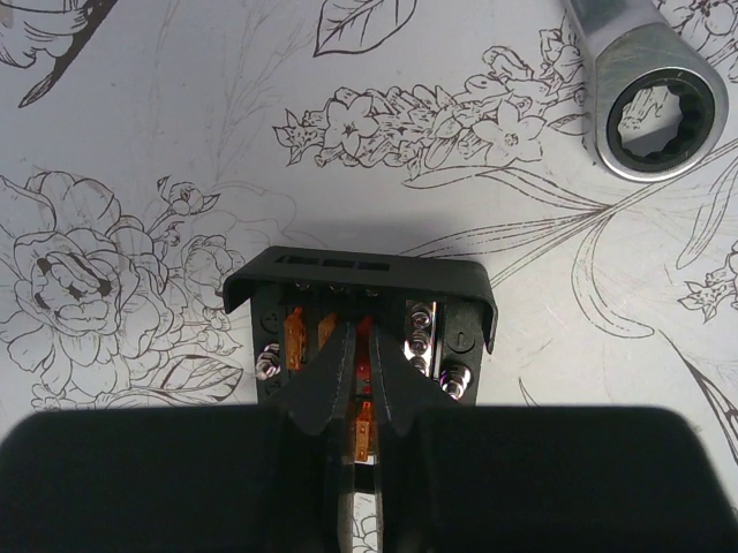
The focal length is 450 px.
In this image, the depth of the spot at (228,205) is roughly 17 cm.
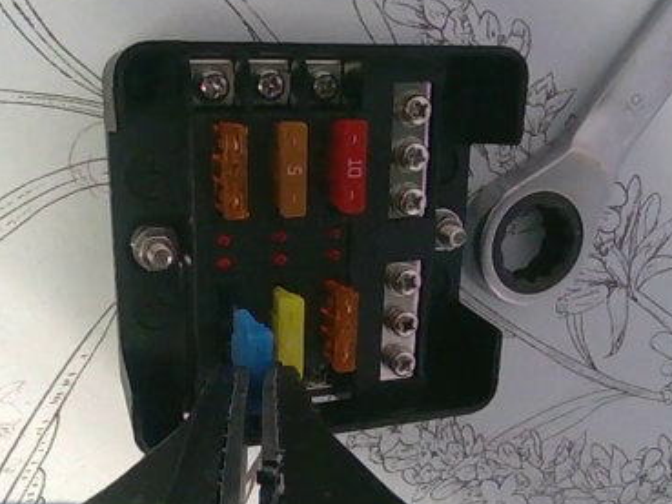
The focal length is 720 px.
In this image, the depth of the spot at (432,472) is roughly 22 cm.
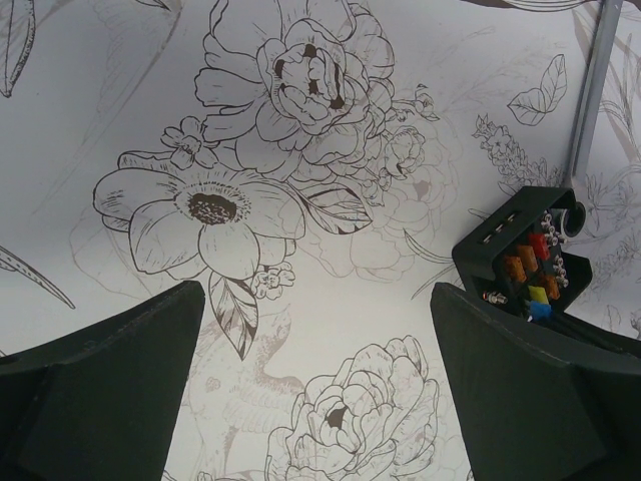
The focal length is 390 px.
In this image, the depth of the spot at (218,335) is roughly 20 cm.
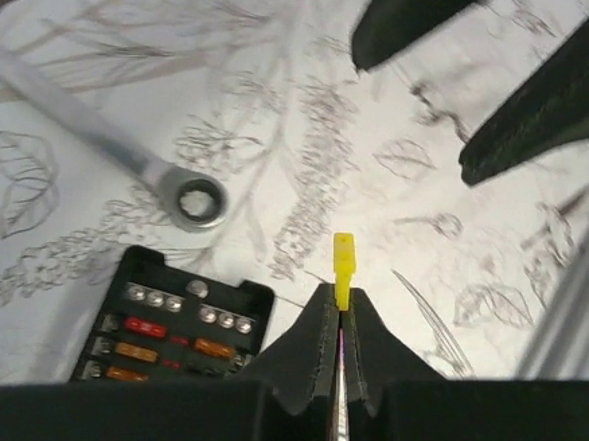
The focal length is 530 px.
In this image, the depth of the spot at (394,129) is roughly 40 cm.
